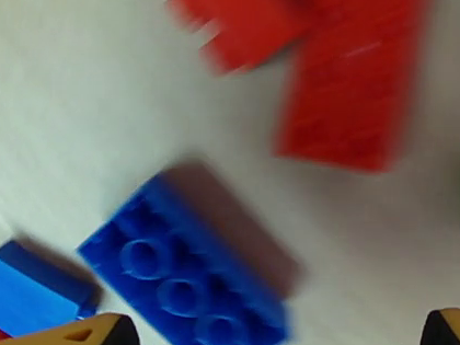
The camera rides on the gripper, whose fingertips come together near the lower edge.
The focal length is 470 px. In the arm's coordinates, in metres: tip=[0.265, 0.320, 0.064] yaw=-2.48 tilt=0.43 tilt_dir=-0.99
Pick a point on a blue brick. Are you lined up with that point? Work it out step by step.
Blue brick: at (184, 282)
Spot straight below the gripper: (273, 251)
Error right in the picture ≈ -0.027 m
Error up in the picture ≈ -0.003 m
Picture right, in the arm's axes = (cos(yaw), sin(yaw)) = (cos(-2.48), sin(-2.48)) = (-0.789, -0.614)
Picture up, in the arm's axes = (-sin(yaw), cos(yaw)) = (0.614, -0.789)
Move = error right × picture right + error up × picture up = -0.027 × (-0.789, -0.614) + (-0.003) × (0.614, -0.789) = (0.019, 0.019) m
Goal = tip + move = (0.265, 0.320) + (0.019, 0.019) = (0.284, 0.339) m
Distance to move = √(0.019² + 0.019²) = 0.027 m
Lined up (within 0.02 m)? 0.027 ≥ 0.02, so no
